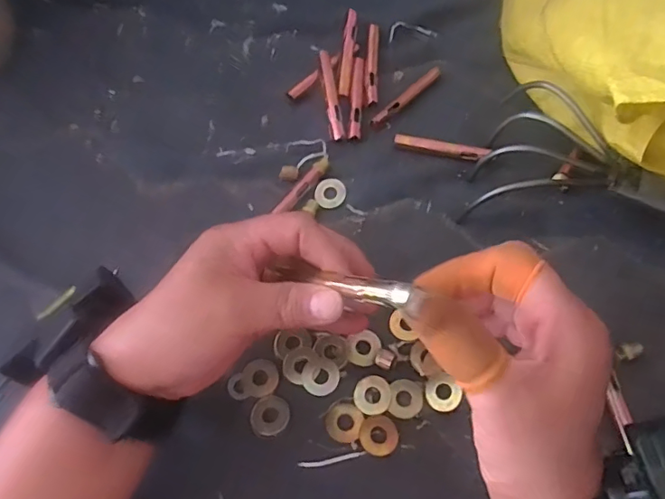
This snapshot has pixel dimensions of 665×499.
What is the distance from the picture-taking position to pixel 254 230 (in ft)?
0.867

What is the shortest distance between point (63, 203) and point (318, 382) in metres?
0.243

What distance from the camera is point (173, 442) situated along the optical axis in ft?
1.037

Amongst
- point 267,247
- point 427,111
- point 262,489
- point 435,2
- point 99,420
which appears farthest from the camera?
point 435,2

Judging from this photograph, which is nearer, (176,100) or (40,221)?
(40,221)

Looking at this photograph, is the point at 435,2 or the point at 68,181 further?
the point at 435,2

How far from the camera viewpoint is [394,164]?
0.415m

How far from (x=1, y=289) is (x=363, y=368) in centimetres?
26.3

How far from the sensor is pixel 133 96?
0.452m

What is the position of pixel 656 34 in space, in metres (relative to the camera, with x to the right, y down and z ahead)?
(0.189, -0.125, 0.295)

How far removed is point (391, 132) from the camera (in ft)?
1.400

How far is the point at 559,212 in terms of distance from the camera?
1.295 ft

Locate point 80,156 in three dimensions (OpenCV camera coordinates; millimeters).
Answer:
(-204, -75, 423)

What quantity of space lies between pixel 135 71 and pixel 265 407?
0.321m

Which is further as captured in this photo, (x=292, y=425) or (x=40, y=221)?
(x=40, y=221)

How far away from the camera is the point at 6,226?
15.36 inches

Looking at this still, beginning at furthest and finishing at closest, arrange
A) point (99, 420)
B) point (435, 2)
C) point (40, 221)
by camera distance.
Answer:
point (435, 2) → point (40, 221) → point (99, 420)

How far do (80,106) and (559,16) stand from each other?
1.271 feet

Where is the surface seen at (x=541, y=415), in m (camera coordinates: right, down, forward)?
(0.081, 0.064, 0.195)

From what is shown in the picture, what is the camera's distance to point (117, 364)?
240mm

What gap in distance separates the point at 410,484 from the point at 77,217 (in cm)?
30.8

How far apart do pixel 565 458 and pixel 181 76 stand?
41.5 cm

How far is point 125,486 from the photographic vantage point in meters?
0.264
